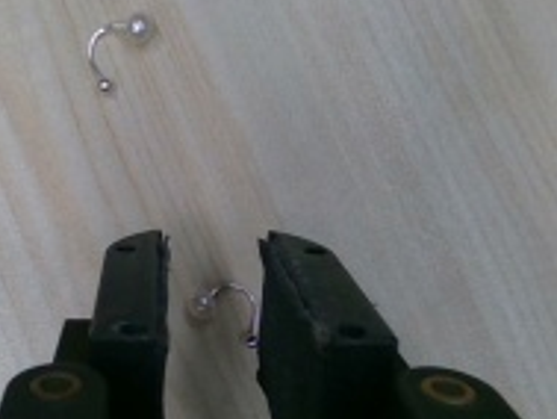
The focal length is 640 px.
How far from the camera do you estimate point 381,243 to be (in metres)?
0.130

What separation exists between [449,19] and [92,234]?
0.081m

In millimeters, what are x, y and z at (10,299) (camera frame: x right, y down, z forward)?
(-51, 17, 115)

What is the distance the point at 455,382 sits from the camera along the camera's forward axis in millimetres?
72

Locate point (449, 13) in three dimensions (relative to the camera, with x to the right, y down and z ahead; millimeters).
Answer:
(32, -38, 134)

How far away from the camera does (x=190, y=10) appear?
12.5cm

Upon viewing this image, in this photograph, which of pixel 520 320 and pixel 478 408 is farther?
pixel 520 320

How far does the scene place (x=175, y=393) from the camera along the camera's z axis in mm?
120

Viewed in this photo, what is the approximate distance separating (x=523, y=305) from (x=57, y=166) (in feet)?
0.307

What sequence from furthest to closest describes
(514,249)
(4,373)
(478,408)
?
(514,249)
(4,373)
(478,408)

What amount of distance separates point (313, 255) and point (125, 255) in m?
0.026

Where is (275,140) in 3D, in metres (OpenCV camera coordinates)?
(-0.001, -0.013, 0.127)

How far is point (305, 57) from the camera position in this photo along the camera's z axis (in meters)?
0.129

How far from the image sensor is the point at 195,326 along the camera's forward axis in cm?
12.2

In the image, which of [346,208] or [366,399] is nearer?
[366,399]

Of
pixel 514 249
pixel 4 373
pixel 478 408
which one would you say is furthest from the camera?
pixel 514 249

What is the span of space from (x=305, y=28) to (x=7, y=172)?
0.210ft

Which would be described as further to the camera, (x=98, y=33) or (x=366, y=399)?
(x=98, y=33)

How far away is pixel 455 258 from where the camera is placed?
5.21 inches

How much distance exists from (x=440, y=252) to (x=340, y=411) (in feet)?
0.212

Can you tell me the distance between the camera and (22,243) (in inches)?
4.57

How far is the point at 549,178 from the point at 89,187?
89 mm

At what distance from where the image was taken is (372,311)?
79 millimetres
